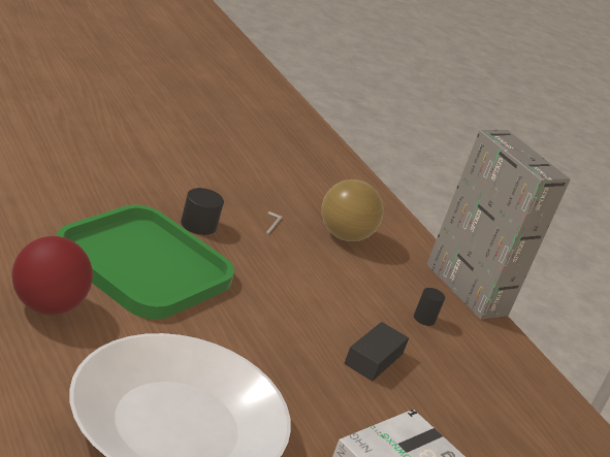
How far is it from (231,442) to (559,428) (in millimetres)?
318

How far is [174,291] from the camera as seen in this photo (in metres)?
0.950

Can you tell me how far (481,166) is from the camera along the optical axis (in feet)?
3.421

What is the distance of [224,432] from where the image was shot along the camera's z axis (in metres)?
0.805

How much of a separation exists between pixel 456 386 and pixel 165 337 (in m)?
0.276

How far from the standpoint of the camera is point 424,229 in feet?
3.913

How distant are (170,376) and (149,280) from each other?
138 mm

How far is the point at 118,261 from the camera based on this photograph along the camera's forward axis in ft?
3.169

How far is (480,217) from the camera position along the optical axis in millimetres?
1048

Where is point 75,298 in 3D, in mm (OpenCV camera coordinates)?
(-190, 58, 853)

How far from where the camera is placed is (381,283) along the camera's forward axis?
1066 mm

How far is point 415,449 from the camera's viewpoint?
2.669ft

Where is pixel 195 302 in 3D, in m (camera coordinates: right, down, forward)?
(-0.100, 0.068, 0.944)

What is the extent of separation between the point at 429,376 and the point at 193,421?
24.8 centimetres

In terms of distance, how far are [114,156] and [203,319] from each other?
293 millimetres

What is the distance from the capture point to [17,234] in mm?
964

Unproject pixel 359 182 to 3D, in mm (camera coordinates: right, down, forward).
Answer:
(58, -49, 1099)

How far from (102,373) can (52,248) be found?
116 mm
